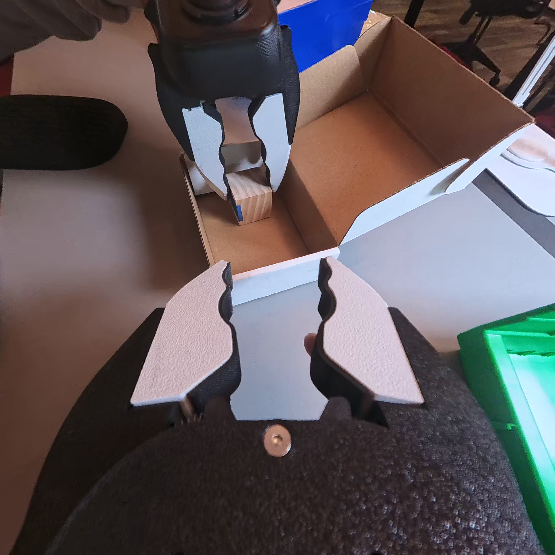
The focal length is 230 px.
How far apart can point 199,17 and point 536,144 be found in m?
0.523

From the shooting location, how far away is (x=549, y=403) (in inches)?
7.86

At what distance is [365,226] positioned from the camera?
181 millimetres

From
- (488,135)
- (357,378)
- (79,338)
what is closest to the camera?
(357,378)

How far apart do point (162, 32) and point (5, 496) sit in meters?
0.278

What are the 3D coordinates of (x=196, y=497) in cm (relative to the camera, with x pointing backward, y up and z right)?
(-4.2, -4.0, -1.5)

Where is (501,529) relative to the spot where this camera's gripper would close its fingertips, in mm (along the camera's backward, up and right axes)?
(103, -53, 40)

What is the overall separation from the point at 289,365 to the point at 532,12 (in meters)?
2.770

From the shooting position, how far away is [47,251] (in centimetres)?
23.4

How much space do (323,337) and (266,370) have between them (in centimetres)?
13.6

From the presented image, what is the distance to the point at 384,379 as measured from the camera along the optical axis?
0.066 metres

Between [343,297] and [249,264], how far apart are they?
156 mm

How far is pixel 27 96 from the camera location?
312mm

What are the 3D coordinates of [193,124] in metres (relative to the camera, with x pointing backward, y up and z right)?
(-0.177, 0.116, -0.064)

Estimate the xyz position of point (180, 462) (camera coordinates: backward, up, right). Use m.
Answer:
(-0.046, -0.037, -0.019)

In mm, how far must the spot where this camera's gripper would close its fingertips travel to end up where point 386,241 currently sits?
180

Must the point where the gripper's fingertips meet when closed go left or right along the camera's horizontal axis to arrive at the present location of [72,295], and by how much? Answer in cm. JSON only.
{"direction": "left", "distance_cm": 19.0}

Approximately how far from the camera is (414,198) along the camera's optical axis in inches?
6.67

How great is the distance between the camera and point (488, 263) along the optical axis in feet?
0.865

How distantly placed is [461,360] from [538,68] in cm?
41.9

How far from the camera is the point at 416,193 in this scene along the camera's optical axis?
16.5 cm

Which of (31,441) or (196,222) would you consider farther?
(196,222)

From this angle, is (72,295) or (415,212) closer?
(72,295)

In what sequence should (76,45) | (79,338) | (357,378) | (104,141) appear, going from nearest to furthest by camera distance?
1. (357,378)
2. (79,338)
3. (104,141)
4. (76,45)

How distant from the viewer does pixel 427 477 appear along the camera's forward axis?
0.146 ft

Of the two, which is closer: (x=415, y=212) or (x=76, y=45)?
(x=415, y=212)

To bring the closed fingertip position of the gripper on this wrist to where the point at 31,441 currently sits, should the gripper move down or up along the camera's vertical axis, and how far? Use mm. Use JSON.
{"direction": "down", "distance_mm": 126}
